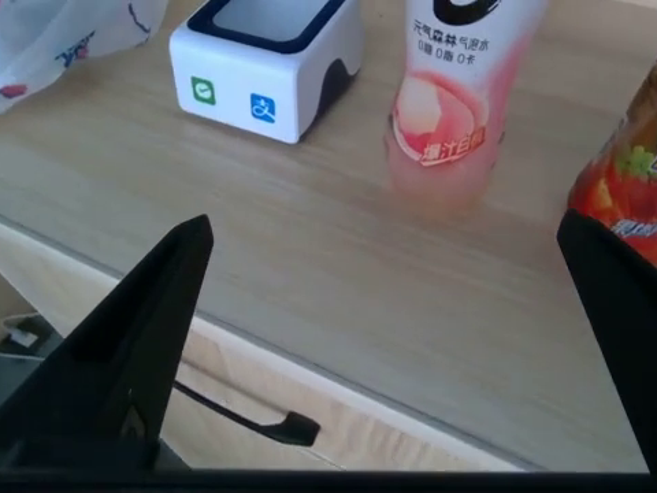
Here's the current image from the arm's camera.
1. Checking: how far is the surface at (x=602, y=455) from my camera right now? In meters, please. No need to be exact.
0.18 meters
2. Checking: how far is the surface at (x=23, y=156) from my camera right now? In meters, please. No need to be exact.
0.30 meters
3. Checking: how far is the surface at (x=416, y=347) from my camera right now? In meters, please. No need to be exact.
0.21 meters
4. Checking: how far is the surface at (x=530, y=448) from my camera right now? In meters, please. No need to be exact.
0.18 meters
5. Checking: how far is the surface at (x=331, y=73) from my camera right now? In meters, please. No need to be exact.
0.31 meters
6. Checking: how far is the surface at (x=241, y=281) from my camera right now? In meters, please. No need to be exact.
0.24 meters
